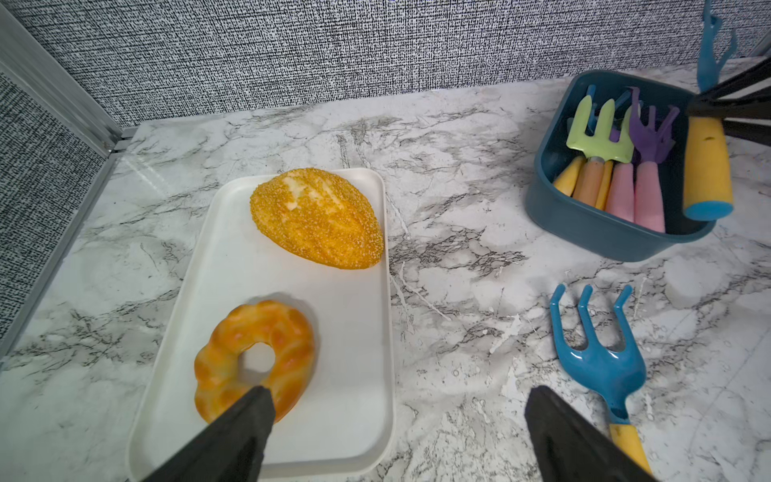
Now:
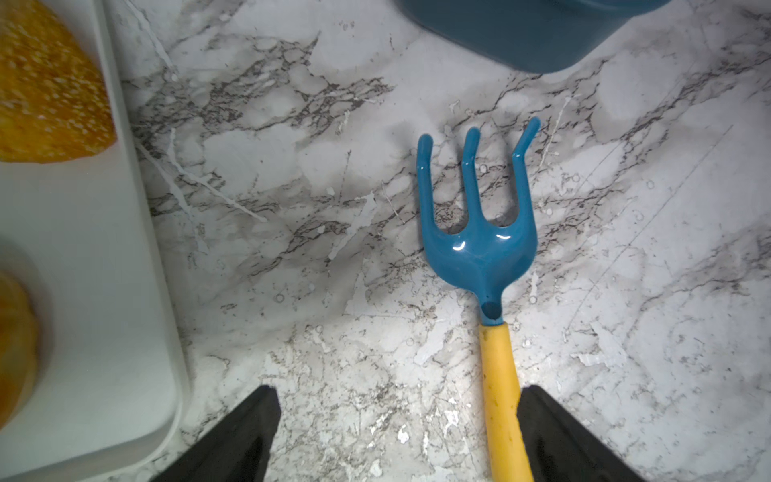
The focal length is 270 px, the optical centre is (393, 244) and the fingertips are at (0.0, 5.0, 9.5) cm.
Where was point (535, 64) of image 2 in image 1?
[617, 256]
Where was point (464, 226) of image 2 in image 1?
[585, 347]
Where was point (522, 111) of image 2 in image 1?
[614, 281]
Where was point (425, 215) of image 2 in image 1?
[557, 334]
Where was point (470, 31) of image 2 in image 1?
[576, 236]
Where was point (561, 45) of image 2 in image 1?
[636, 249]
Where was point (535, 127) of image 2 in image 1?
[628, 291]
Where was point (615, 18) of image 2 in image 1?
[667, 241]
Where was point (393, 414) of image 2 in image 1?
out of view
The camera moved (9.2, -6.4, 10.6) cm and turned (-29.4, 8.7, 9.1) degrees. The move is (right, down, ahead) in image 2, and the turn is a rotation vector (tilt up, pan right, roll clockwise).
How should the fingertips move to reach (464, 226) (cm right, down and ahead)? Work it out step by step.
Match in image 1: (585, 347)
Lens distortion: small
Without the rotation = (585, 347) rotated by (29.4, -8.7, -9.1) degrees = (526, 176)
Disparity in x = 526 − 464 = 62 px
Pixels from centre = 526 − 393 = 133 px
Depth = (focal length × move right − pixels from centre × move ahead) / disparity = (270 × 9.2 − 133 × 10.6) / 62 = (2484 − 1409.8) / 62 = 1074.2 / 62 = 17.3 cm
Right of the camera = (x − centre x) × depth / focal length = (464 − 393) × 17.3 / 270 = 4.5 cm
Down from the camera = (y − centre y) × depth / focal length = (226 − 244) × 17.3 / 270 = -1.2 cm
Offset = (right, down, depth) − fingertips = (4.5, -1.2, 17.3) − (0.0, 5.0, 9.5) = (4.5, -6.2, 7.8) cm
Between the fingers? no
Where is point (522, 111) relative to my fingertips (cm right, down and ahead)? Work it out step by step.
Match in image 1: (614, 281)
Lens distortion: small
Without the rotation = (614, 281) rotated by (29.4, -8.7, -9.1) degrees = (561, 108)
Disparity in x = 561 − 522 = 39 px
Pixels from centre = 561 − 393 = 168 px
Depth = (focal length × move right − pixels from centre × move ahead) / disparity = (270 × 9.2 − 168 × 10.6) / 39 = (2484 − 1780.8) / 39 = 703.2 / 39 = 18.0 cm
Right of the camera ≈ 8.5 cm
Down from the camera ≈ -8.3 cm
Offset = (right, down, depth) − fingertips = (8.5, -8.3, 18.0) − (0.0, 5.0, 9.5) = (8.5, -13.3, 8.5) cm
Between the fingers? no
